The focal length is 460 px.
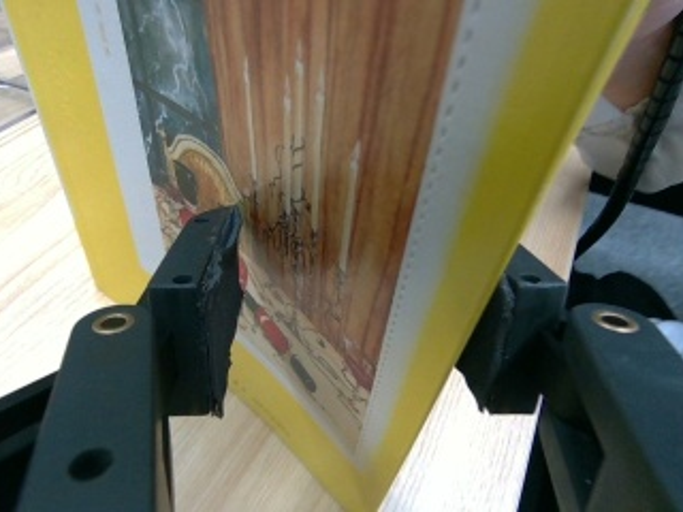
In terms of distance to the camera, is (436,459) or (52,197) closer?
(436,459)

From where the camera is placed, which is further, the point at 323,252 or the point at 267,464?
the point at 267,464

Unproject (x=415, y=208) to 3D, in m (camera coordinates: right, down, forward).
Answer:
(0.011, -0.008, 0.074)

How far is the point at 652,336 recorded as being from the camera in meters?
0.070

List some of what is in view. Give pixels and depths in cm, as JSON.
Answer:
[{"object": "picture cover", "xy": [321, 139], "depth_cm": 8.1}]

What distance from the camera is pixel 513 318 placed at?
7.8 cm

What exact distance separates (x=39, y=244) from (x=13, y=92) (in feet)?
0.508

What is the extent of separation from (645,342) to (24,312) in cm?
20.6

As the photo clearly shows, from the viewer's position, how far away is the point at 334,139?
3.11 inches

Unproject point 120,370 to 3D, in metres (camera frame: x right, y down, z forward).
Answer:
(-0.029, 0.015, 0.058)

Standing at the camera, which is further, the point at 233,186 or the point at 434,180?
the point at 233,186

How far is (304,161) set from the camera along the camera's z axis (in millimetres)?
86

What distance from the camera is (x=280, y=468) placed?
0.508ft

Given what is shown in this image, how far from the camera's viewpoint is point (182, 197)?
0.407ft

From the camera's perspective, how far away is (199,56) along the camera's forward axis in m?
0.091

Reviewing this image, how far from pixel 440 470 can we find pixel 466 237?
122 mm

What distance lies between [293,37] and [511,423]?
0.163m

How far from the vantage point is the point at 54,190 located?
0.233 metres
